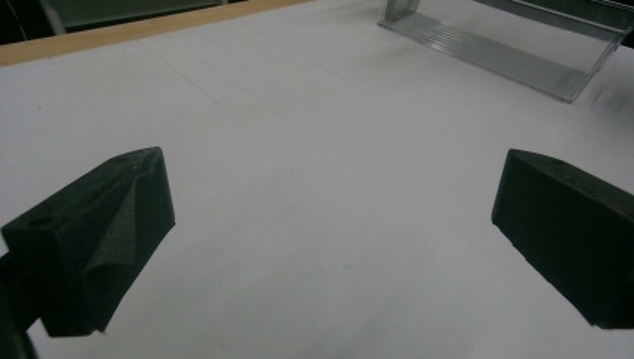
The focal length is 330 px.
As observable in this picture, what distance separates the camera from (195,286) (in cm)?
16.3

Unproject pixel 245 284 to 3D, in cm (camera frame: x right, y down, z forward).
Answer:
(-3.7, 5.4, 16.6)

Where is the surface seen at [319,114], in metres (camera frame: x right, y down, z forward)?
(0.002, -0.057, 0.281)

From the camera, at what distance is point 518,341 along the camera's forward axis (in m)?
0.159

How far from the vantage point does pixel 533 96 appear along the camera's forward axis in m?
0.342

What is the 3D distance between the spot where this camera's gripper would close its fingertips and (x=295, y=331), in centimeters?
8.9

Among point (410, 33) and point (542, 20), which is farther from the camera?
point (410, 33)

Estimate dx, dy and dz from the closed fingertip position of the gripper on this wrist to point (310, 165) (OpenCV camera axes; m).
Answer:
(-0.010, -0.006, 0.126)

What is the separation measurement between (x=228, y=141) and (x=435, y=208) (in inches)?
6.16

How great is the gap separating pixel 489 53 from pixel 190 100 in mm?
369

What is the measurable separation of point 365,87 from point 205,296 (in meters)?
0.243

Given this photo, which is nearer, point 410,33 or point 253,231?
point 253,231

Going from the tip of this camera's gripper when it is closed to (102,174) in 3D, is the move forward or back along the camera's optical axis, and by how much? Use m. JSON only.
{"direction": "back", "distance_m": 0.039}

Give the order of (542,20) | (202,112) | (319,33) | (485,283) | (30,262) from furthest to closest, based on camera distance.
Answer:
(319,33) → (542,20) → (202,112) → (485,283) → (30,262)

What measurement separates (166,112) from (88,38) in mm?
216

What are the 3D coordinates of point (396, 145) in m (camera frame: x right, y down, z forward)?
(0.064, -0.027, 0.260)

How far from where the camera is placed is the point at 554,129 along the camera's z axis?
0.300 meters

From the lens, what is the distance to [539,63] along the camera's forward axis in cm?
40.3

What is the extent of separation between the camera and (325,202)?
211mm

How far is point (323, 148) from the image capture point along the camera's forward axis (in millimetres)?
249

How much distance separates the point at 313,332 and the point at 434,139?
0.615 ft

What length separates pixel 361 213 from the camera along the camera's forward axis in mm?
207

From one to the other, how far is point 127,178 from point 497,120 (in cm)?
31.8

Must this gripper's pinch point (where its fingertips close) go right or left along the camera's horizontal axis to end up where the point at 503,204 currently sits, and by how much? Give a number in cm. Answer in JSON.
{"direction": "right", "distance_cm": 4.6}

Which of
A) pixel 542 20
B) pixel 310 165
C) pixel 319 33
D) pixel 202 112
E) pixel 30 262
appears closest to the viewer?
pixel 30 262

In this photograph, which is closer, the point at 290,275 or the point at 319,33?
the point at 290,275

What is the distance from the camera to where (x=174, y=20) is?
0.441 metres
